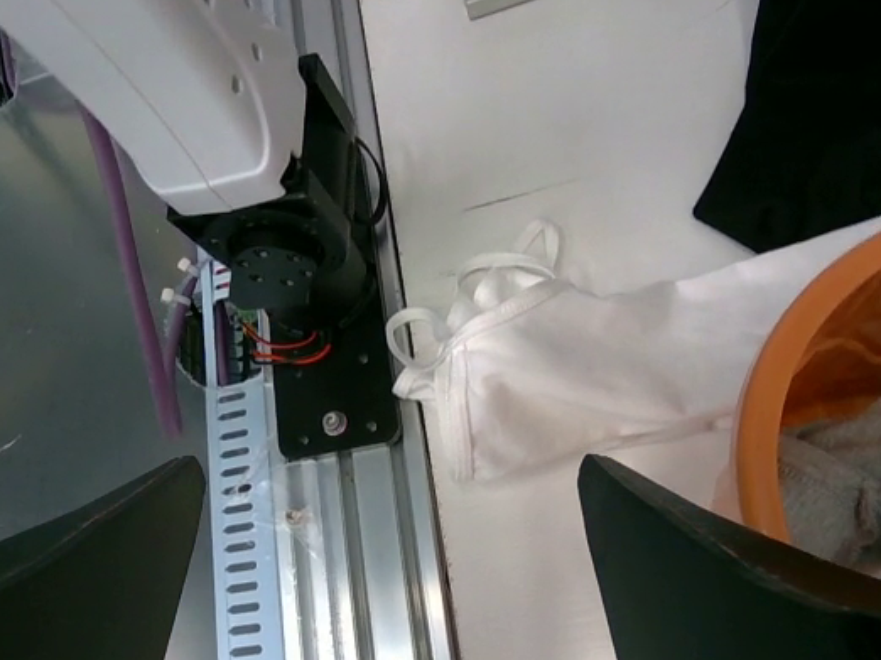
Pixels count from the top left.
### Robot, how far are your fingertips from the white fabric at pixel (547, 372)? [cm] Just the number.
16.1

### Please say whether the garment at pixel (827, 152) lies to the right of the robot's hand. (yes/no)
yes

### Does the TCP fall short of the garment at pixel (827, 152) after 10 cm along its heading? (yes/no)
yes

